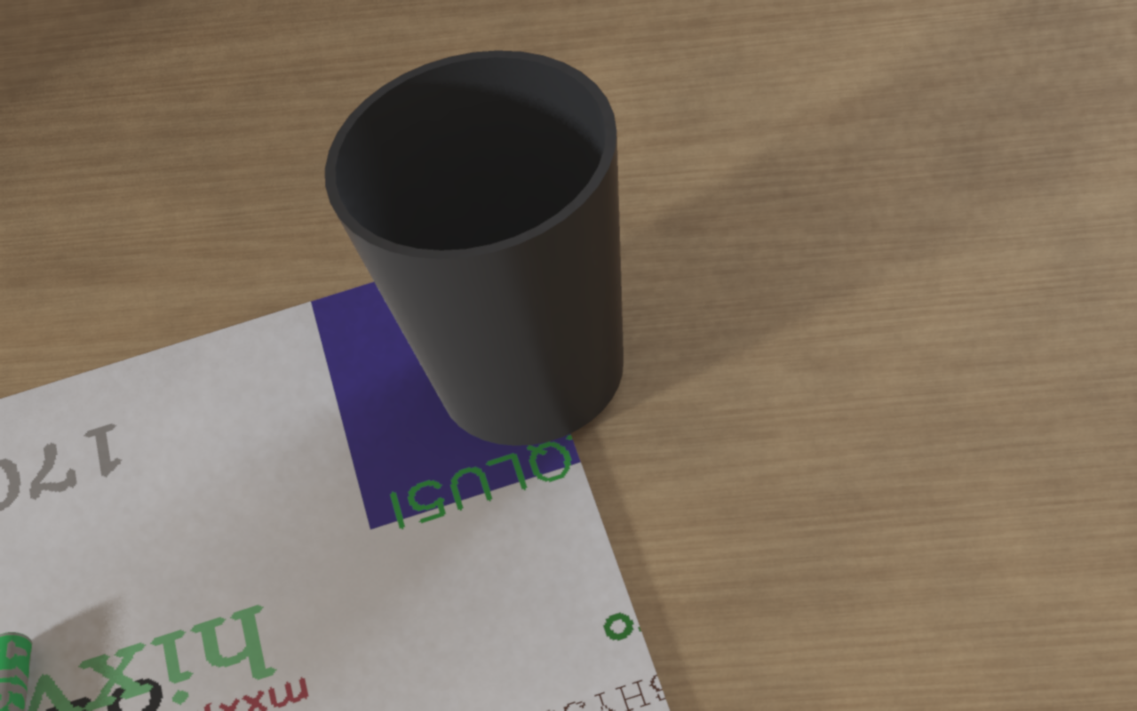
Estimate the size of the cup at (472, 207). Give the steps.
Real size ~ 11.1 cm
Edge pixels: (468, 53), (479, 437)
Size in pixels = sqrt((479 - 468)**2 + (437 - 53)**2) = 384 px
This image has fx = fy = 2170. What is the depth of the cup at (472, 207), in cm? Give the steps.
Distance from the camera = focal length * real size / size in pixels = 2170 * 11.1 / 384 = 62.7 cm
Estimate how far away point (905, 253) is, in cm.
66.0
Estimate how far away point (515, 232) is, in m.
0.647
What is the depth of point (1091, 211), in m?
0.659
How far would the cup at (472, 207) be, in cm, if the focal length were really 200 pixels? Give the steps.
Distance from the camera = focal length * real size / size in pixels = 200 * 11.1 / 384 = 5.8 cm
